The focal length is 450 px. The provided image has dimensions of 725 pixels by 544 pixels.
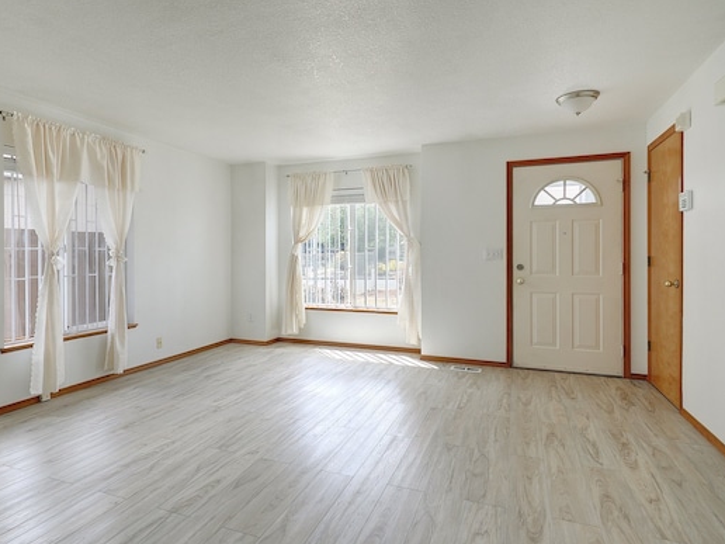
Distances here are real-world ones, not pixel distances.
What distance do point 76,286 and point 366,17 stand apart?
3.57 meters

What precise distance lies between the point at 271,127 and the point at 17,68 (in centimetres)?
213

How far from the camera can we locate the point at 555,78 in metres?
3.43

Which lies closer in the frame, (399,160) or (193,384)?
(193,384)

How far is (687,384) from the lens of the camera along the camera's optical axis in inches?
142

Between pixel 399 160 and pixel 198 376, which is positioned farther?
pixel 399 160

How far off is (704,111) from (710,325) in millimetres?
1464

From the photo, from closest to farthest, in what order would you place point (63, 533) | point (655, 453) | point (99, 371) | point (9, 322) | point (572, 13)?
point (63, 533) < point (572, 13) < point (655, 453) < point (9, 322) < point (99, 371)

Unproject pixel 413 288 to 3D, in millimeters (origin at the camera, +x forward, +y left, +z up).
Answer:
(5677, -626, -212)

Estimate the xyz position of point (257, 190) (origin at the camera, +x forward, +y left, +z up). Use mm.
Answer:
(6195, 1471, 1136)

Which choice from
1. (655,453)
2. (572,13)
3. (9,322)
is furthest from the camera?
(9,322)

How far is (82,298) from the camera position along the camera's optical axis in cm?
419

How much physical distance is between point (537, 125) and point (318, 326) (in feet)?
12.0

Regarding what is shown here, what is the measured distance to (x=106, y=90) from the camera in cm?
340

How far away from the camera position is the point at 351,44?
2773 millimetres

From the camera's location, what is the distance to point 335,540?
197 centimetres

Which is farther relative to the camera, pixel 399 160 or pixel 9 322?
pixel 399 160

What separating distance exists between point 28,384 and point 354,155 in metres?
4.32

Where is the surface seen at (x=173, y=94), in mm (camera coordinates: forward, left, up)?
(3516, 1520, 1419)

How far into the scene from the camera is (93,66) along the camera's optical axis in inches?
117

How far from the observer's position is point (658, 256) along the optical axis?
432 centimetres

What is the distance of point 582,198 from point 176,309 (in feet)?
15.5

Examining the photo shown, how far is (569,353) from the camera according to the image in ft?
16.3
